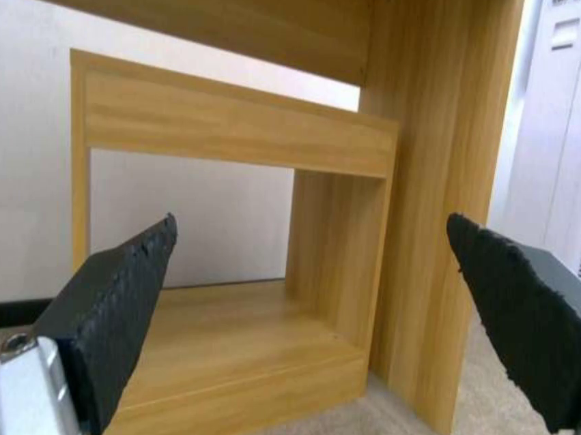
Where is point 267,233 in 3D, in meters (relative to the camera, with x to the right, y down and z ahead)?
(-0.076, 0.040, 1.110)

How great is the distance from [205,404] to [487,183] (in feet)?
1.888

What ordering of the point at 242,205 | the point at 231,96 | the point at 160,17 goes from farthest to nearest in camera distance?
the point at 242,205 → the point at 160,17 → the point at 231,96

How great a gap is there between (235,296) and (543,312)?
84.6cm

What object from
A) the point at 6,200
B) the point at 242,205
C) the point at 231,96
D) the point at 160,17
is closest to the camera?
the point at 231,96

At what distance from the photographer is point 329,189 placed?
83.4 centimetres

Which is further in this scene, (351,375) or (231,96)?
(351,375)

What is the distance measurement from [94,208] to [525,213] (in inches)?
54.79

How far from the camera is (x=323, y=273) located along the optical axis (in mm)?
852

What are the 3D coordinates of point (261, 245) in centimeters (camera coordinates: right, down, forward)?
(-9.8, 7.0, 110.7)

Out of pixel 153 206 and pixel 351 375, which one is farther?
pixel 153 206

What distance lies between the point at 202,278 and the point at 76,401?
0.983 meters

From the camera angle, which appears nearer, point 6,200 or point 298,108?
point 298,108

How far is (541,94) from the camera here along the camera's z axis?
1158mm

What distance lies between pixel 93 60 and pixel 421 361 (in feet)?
2.322

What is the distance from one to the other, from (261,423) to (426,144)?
535mm

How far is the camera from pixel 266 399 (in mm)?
618

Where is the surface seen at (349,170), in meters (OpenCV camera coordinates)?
(0.109, -0.067, 0.624)

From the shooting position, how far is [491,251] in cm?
10.2

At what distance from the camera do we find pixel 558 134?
1115 mm

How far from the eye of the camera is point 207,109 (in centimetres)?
47.6

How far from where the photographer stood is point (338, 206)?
0.801 metres

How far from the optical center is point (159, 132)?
448 millimetres
